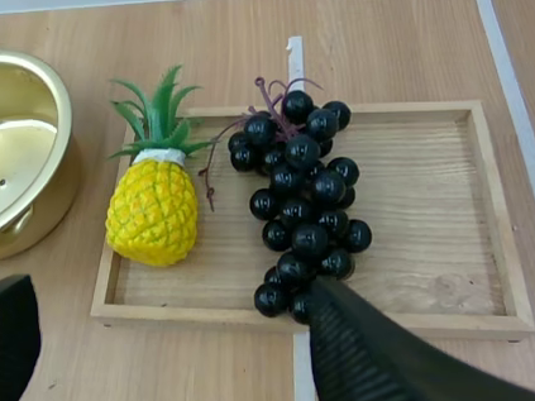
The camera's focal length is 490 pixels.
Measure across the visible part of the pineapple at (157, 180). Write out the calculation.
Real span ≈ 12.3 cm
Endpoints: (154, 264), (162, 79)
Span in the image = √((162 − 154)² + (264 − 79)²) = 185 px
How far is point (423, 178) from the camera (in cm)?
34.0
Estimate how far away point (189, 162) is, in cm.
37.2
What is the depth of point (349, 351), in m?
0.088
